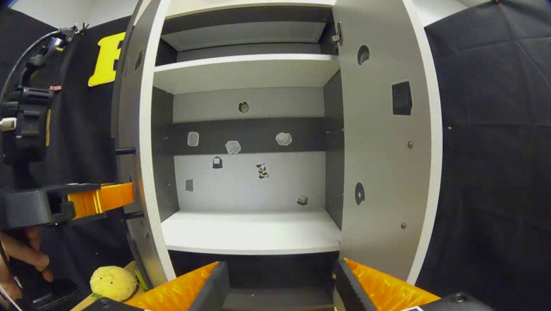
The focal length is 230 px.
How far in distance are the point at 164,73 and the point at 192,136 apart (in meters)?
0.305

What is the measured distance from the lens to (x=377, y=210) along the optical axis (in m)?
0.287

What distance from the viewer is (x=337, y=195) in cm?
58.8

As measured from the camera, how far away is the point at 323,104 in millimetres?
726

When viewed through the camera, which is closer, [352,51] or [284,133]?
[352,51]

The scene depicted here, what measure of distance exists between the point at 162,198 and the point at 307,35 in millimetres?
747

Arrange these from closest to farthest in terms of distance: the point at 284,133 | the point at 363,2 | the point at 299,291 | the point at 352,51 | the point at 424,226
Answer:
the point at 424,226
the point at 363,2
the point at 352,51
the point at 299,291
the point at 284,133

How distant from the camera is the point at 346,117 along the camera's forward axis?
0.419 meters

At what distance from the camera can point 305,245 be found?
1.530 feet

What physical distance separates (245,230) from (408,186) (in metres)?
0.462

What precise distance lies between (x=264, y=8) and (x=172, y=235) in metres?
0.684

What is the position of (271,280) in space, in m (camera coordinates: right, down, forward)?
(-0.013, 0.427, 0.587)

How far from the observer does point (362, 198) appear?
34.7cm

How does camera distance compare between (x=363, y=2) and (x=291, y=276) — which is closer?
(x=363, y=2)

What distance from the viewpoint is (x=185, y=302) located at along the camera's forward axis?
0.294 feet

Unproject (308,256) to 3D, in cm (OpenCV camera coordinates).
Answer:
(11.6, 40.1, 71.5)

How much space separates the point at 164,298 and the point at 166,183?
0.654m

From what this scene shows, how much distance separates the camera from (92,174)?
2.415ft

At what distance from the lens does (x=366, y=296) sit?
0.296 feet

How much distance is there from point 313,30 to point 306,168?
1.671 feet

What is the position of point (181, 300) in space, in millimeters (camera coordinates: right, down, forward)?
(-52, 88, 91)

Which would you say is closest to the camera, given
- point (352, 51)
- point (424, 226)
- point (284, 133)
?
point (424, 226)

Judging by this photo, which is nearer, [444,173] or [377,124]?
[377,124]
